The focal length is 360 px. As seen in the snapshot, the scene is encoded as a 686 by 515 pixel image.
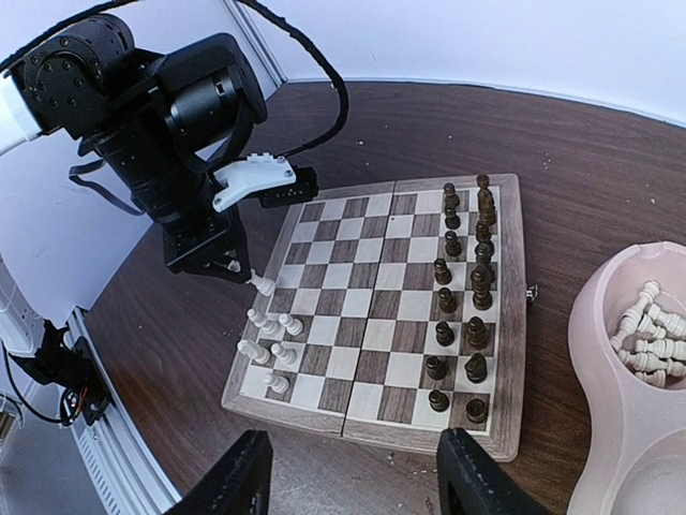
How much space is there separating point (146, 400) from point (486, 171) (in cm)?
53.4

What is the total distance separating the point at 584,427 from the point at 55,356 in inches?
26.18

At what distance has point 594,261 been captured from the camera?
300mm

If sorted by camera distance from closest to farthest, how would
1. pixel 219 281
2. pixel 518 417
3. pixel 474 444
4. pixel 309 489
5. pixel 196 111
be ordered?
pixel 474 444 < pixel 196 111 < pixel 518 417 < pixel 309 489 < pixel 219 281

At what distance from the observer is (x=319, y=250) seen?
1.345 ft

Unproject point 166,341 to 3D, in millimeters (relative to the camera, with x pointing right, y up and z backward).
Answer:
(-257, -123, -461)

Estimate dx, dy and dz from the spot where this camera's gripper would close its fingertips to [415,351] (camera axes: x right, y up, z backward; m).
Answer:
(0.056, -0.028, -0.209)

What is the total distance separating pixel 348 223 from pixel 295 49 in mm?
545

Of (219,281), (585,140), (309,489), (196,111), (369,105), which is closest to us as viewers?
(196,111)

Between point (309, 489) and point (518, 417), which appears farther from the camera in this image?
point (309, 489)

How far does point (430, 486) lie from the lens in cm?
25.2

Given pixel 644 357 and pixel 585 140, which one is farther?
pixel 585 140

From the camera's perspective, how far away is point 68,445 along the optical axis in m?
0.419

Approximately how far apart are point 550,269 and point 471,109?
0.289 m

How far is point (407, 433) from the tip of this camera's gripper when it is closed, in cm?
19.7

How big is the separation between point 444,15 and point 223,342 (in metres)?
0.574

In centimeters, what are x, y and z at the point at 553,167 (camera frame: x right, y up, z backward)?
(24.5, 10.4, -37.9)

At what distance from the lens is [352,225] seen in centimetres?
41.2

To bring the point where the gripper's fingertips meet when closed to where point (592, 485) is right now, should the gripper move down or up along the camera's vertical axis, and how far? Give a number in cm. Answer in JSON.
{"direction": "down", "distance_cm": 10.8}

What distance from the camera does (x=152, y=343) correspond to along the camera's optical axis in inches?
18.52

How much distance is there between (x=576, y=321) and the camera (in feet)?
0.863

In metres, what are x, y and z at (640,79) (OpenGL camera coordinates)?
(0.403, 0.241, -0.348)

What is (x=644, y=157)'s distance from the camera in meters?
0.332

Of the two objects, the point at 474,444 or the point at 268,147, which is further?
the point at 268,147

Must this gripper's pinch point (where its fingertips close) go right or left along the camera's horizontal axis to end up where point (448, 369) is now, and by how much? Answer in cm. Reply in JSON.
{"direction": "right", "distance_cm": 8.0}

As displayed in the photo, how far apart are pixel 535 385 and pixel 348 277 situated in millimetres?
209

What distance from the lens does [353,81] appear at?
0.678 m
